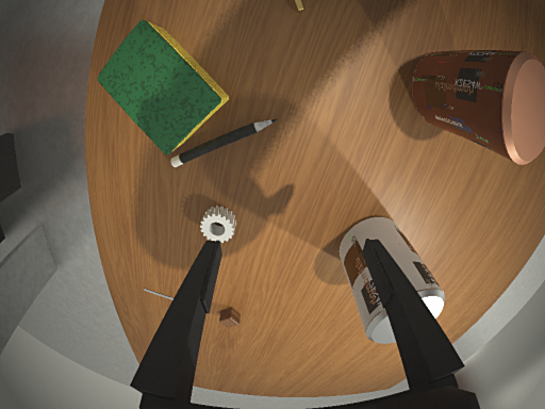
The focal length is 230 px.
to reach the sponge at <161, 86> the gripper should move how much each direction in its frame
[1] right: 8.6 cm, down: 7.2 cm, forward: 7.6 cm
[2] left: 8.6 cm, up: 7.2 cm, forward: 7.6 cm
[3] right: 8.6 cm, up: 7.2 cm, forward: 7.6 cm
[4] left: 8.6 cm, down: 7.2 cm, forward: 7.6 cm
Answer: [2]
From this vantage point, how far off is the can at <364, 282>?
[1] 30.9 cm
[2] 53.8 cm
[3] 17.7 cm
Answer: [3]
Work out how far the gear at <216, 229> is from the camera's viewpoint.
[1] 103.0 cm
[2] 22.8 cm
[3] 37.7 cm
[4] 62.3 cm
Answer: [2]
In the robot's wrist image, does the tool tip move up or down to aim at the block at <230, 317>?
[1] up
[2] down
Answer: [2]
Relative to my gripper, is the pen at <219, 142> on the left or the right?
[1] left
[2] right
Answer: [1]
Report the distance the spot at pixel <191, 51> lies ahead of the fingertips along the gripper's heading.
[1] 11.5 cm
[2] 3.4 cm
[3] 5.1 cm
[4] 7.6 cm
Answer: [1]
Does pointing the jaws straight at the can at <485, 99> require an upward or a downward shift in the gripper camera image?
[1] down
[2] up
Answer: [2]
